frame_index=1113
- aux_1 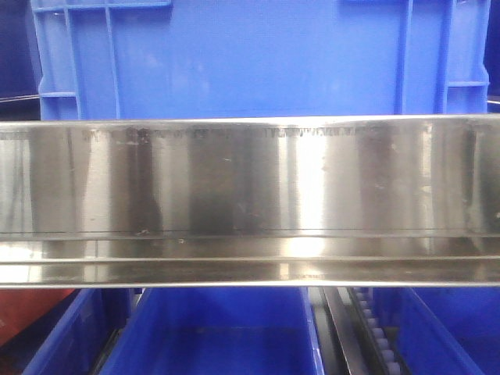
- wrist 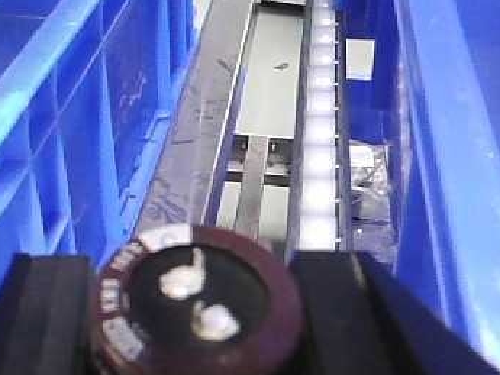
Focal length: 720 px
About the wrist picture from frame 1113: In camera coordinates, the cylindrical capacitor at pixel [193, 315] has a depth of 3.8 in.
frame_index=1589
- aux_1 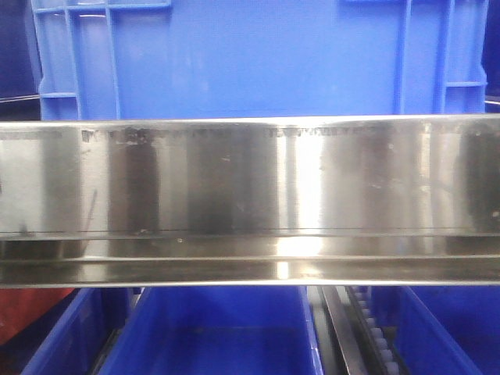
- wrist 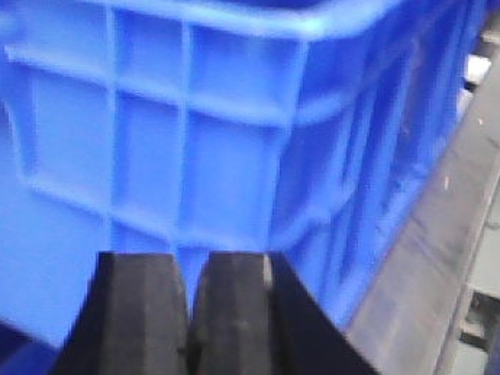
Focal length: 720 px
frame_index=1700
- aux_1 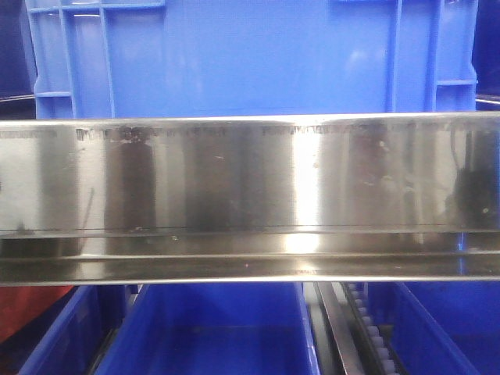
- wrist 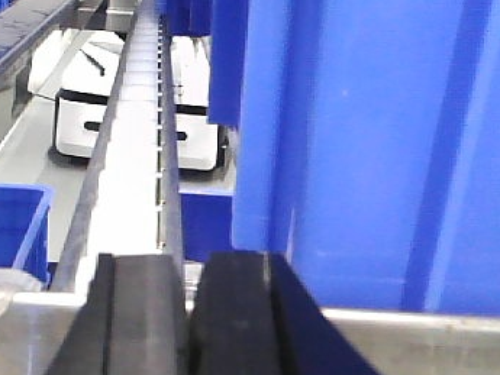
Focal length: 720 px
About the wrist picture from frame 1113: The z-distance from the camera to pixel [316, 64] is 24.4 in.
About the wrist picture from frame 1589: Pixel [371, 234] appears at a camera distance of 14.7 in.
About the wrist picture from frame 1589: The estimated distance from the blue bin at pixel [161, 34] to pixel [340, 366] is 5.6 in.
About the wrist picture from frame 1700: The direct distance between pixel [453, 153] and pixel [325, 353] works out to 4.3 in.
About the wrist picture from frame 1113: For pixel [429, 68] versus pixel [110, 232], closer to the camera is pixel [429, 68].
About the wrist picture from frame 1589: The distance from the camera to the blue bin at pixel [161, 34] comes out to 8.2 in.
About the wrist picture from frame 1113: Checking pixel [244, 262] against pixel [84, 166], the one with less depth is pixel [244, 262].
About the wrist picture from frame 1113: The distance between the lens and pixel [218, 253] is 4.2 in.
